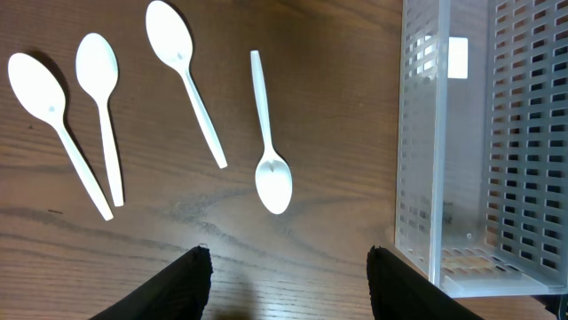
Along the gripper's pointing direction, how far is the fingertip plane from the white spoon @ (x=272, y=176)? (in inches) 7.5 in
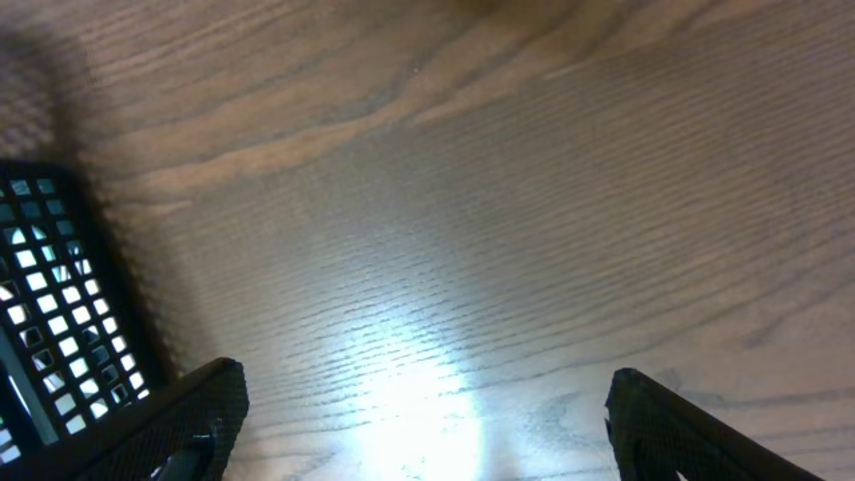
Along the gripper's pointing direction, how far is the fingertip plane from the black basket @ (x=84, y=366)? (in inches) 4.1 in
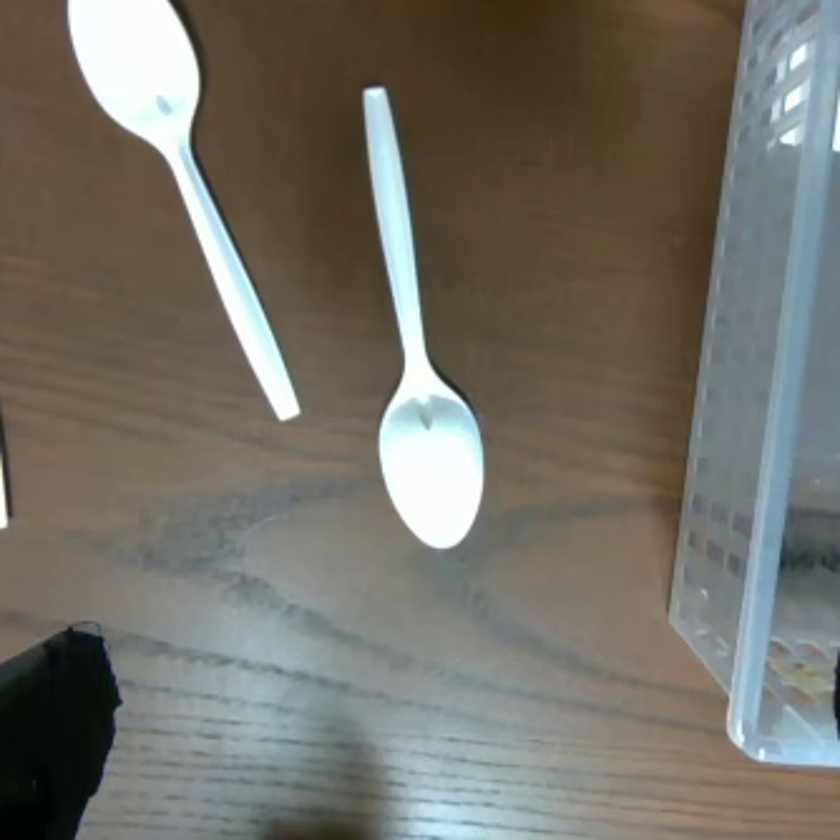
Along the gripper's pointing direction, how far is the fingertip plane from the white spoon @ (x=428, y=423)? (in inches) 7.6 in
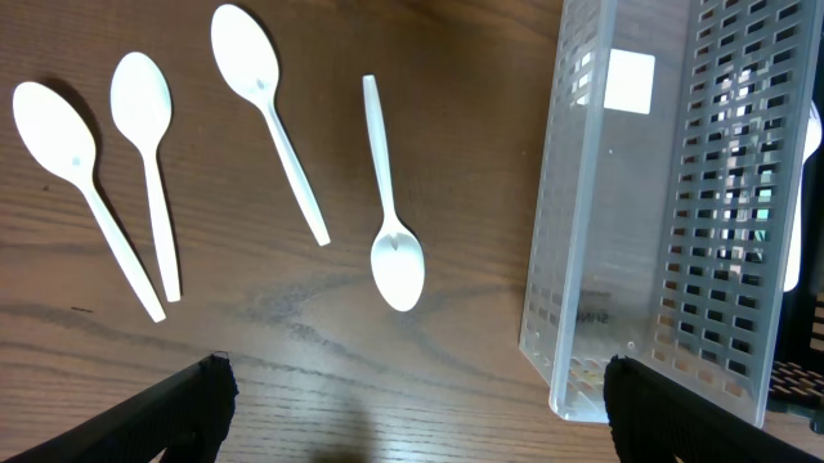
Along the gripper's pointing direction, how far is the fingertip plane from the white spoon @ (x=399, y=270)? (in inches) 7.4 in
